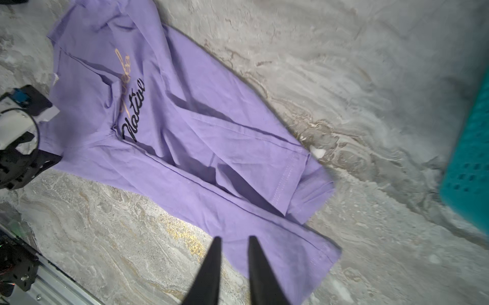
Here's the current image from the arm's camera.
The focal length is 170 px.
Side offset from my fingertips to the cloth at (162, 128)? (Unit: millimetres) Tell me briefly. Around 132mm left.
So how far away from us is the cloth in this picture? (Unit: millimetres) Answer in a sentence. That's 297mm.
